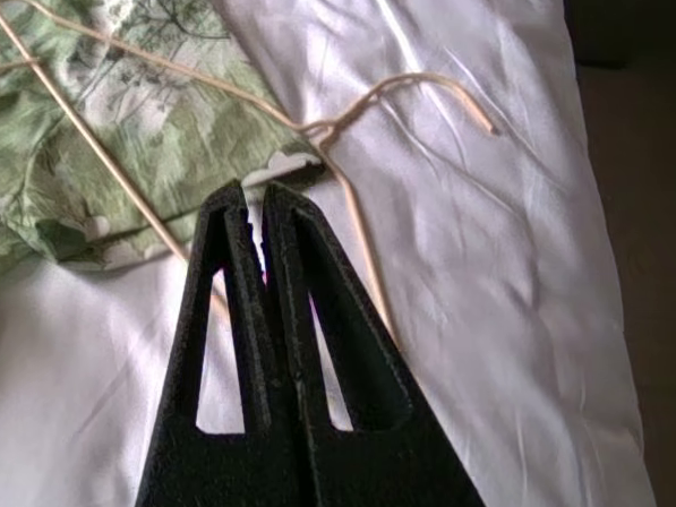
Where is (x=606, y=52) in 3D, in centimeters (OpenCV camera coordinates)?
(46.4, -35.7, 137.7)

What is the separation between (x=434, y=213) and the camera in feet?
1.40

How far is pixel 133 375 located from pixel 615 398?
0.24 metres

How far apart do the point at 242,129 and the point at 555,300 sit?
0.634ft

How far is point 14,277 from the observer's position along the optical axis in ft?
1.14

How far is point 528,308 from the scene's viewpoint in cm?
40.2

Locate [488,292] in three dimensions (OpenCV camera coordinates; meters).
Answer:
(0.076, 0.020, 0.401)

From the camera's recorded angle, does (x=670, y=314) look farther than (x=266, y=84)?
Yes

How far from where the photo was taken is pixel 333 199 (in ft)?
1.35

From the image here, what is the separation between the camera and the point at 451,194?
17.17 inches

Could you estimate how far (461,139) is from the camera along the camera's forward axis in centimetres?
46.1

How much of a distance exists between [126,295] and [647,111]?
1253 millimetres

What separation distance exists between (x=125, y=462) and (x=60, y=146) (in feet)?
0.62

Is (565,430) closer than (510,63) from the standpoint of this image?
Yes

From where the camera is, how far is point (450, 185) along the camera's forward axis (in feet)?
1.44

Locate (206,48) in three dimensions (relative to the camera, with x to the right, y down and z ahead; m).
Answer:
(-0.082, -0.129, 0.444)

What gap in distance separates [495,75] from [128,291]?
0.28 metres

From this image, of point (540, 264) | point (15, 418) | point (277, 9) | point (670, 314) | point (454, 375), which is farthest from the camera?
point (670, 314)

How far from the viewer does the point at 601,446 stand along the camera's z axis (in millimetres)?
374

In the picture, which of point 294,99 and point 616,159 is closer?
point 294,99

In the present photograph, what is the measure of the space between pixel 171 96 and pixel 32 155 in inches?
3.50

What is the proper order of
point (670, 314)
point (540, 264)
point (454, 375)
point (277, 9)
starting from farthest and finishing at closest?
point (670, 314)
point (277, 9)
point (540, 264)
point (454, 375)

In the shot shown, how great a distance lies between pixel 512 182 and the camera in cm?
45.4
